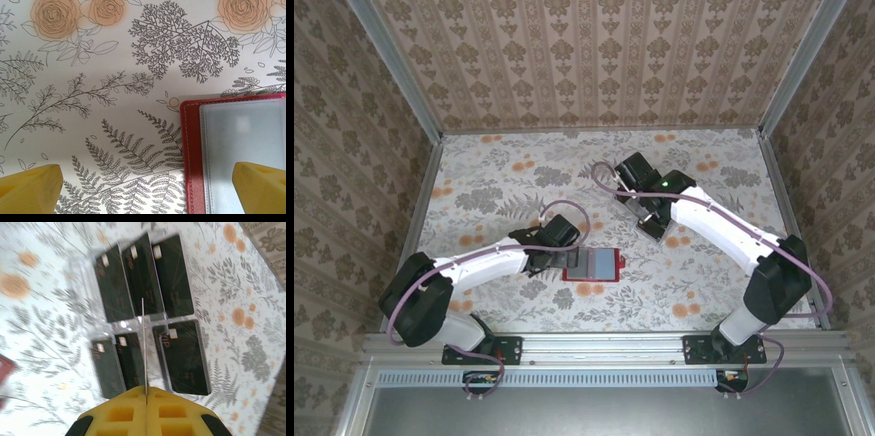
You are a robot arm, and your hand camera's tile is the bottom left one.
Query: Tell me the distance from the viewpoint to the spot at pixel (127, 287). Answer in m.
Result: Around 0.190 meters
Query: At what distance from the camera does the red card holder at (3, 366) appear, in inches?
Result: Around 8.0 inches
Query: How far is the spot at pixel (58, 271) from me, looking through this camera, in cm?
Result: Around 23.0 centimeters
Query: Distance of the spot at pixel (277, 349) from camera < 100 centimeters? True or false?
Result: True
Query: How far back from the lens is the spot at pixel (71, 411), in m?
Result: Around 0.237 meters
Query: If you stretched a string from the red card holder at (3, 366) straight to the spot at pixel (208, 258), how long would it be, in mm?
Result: Around 376 millimeters
